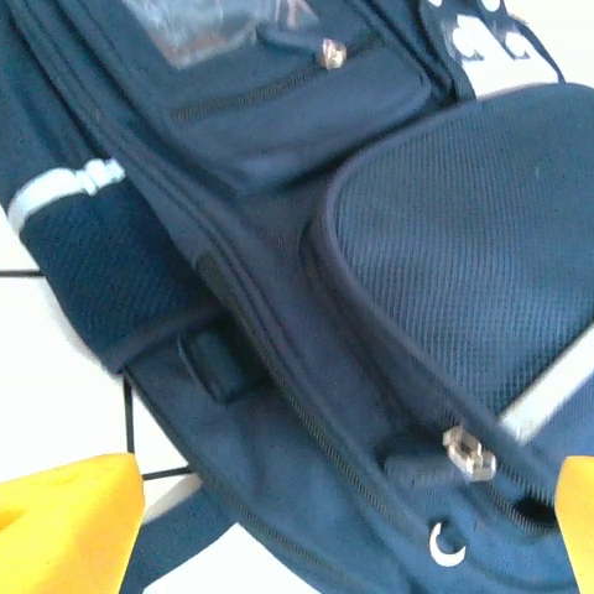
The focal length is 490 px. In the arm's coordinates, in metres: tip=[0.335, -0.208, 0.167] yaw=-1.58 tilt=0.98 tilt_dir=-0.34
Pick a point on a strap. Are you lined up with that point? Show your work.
Strap: at (171, 538)
Going straight down, the gripper lands at: (199, 508)
Offset right in the image ≈ -0.010 m
Offset up in the image ≈ -0.013 m
Image right, in the arm's axes = (cos(yaw), sin(yaw)) = (cos(-1.58), sin(-1.58)) = (-0.009, -1.000)
Image up, in the arm's axes = (-sin(yaw), cos(yaw)) = (1.000, -0.009)
Move = offset right × image right + offset up × image up = -0.010 × (-0.009, -1.000) + (-0.013) × (1.000, -0.009) = (-0.013, 0.010) m
New position = tip + move = (0.335, -0.208) + (-0.013, 0.010) = (0.322, -0.198) m
Distance to move = √((-0.013)² + 0.010²) = 0.016 m
Lined up (within 0.02 m)? 0.016 < 0.02, so yes
